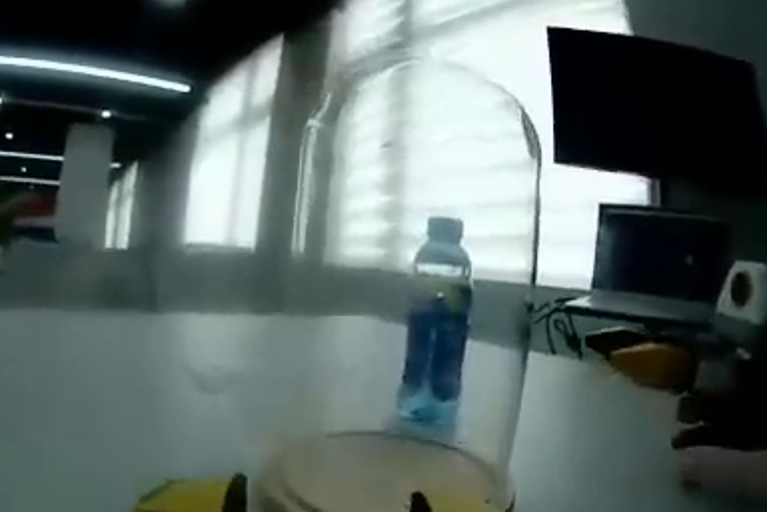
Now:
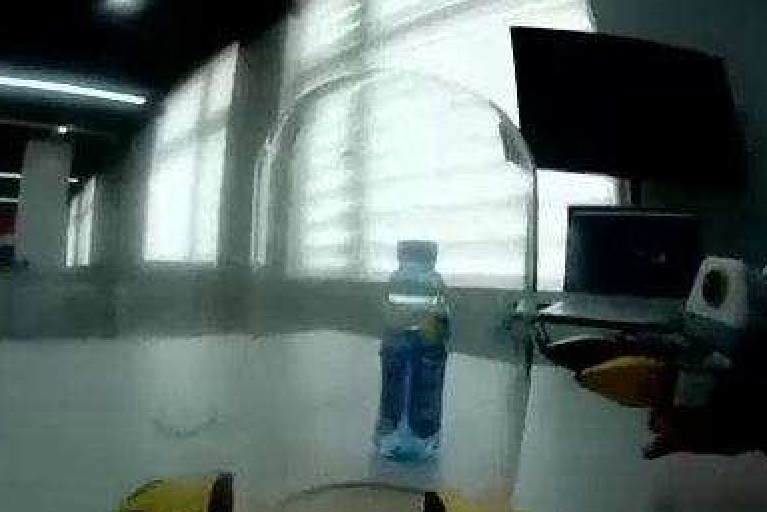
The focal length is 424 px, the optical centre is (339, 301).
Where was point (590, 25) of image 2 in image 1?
[626, 27]
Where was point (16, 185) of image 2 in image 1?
[59, 167]
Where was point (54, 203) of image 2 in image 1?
[96, 186]
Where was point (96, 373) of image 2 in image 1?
[137, 338]
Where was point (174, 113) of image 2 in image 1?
[218, 102]
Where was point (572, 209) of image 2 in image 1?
[603, 206]
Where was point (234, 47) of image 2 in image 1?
[279, 39]
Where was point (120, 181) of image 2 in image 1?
[163, 167]
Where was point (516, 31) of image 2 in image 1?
[552, 31]
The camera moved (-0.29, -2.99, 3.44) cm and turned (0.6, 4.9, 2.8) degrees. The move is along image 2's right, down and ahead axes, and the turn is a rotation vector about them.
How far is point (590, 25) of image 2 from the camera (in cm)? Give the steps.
Match in image 1: (626, 27)
Lens distortion: too large to triangulate
Depth: about 105.9 cm
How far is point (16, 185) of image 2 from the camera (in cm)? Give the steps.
Match in image 1: (59, 167)
Lens distortion: too large to triangulate
Depth: about 364.6 cm
